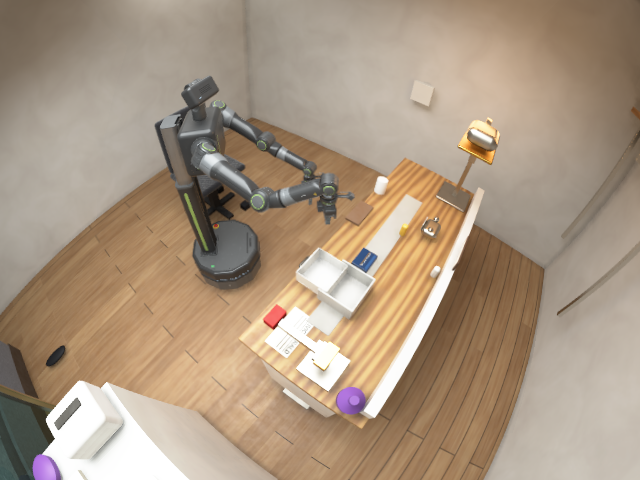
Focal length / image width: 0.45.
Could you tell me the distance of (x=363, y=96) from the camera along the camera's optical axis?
2.569 meters

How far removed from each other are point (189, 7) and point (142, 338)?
10.161 feet

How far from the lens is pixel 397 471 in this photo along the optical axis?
134.2 centimetres

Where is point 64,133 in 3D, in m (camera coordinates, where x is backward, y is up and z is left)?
(-1.695, 0.954, 2.288)

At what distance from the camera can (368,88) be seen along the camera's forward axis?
8.119ft

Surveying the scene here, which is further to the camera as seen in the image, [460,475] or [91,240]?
[91,240]

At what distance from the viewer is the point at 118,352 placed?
5.465 feet

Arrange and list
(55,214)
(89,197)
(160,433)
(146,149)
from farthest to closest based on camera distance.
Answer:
(146,149), (89,197), (55,214), (160,433)

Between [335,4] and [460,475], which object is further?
[335,4]

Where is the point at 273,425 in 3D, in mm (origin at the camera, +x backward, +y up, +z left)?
(-1516, -1167, 292)

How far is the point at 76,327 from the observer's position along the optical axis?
1.711 m

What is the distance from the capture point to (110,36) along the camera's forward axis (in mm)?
1557

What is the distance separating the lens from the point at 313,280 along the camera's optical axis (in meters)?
1.326

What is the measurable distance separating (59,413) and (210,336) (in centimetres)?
135.9

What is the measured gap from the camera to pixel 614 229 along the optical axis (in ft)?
4.366

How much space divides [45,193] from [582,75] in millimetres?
4589

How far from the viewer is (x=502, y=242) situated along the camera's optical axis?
8.459 ft

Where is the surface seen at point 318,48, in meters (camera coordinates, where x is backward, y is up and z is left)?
(-2.454, 1.951, 0.015)

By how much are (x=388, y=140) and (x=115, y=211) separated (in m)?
3.002

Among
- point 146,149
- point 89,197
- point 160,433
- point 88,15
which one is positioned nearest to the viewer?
point 160,433

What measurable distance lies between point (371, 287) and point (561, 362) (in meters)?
1.565

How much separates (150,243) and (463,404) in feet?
9.517

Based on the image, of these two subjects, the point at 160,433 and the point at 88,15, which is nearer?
the point at 160,433
